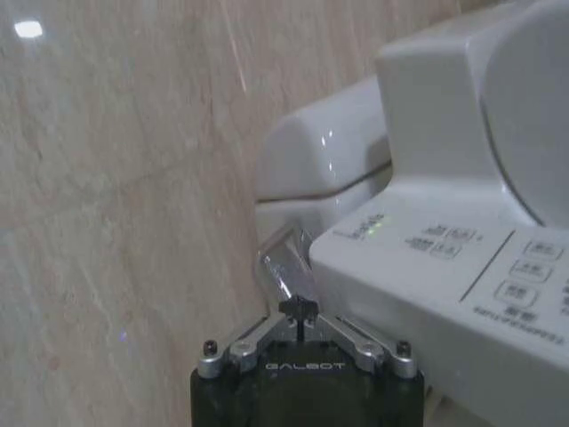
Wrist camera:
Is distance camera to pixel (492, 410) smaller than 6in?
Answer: Yes.
